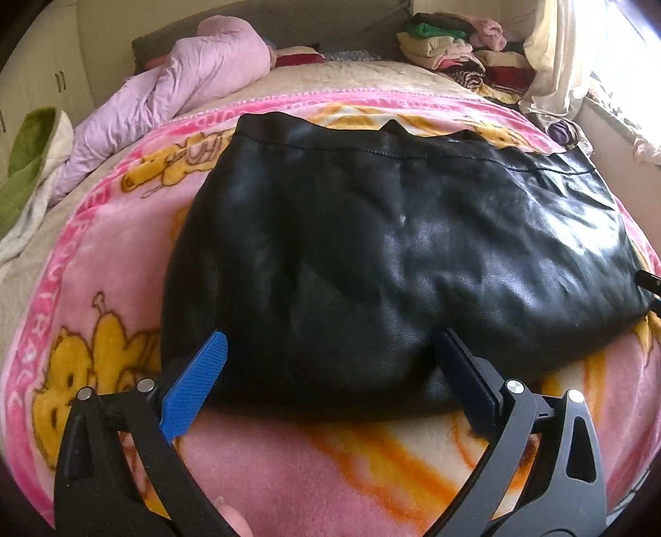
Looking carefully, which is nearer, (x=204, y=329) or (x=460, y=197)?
(x=204, y=329)

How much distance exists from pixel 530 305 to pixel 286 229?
143 millimetres

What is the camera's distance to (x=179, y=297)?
0.118m

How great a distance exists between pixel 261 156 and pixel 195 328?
0.127 m

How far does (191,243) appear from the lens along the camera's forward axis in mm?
132

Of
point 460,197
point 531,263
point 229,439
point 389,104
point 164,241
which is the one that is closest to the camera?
point 229,439

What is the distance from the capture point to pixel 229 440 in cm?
10.0

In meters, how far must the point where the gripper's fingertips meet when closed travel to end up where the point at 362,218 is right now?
0.064

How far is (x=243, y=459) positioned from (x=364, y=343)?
87 millimetres

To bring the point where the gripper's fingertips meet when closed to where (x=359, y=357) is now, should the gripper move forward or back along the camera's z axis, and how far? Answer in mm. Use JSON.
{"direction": "back", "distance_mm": 28}

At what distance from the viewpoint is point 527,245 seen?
0.130m

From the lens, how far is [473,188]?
0.531 feet

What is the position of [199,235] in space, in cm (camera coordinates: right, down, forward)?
(-7.6, -1.6, 13.4)

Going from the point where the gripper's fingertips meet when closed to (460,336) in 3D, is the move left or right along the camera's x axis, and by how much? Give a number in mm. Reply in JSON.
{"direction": "right", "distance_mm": 62}

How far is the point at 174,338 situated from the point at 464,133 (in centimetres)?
36.6

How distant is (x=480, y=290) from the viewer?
4.50 inches

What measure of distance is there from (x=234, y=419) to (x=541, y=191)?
291 millimetres

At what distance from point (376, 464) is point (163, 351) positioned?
4.77 inches

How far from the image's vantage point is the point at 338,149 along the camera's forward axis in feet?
0.633

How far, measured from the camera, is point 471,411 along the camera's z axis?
0.225 feet

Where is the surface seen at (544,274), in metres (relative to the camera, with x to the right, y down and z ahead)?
(0.134, 0.007, 0.118)

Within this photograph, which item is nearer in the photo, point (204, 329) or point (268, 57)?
point (204, 329)

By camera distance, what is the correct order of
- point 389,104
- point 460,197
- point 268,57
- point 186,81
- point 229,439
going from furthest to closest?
1. point 268,57
2. point 186,81
3. point 389,104
4. point 460,197
5. point 229,439

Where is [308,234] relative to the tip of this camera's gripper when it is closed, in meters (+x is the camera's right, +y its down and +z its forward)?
(-0.011, -0.050, 0.005)

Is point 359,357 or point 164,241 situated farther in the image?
point 164,241

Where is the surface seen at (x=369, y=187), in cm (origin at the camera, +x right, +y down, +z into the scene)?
(2.6, -5.0, 16.3)

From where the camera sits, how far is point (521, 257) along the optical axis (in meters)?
0.126
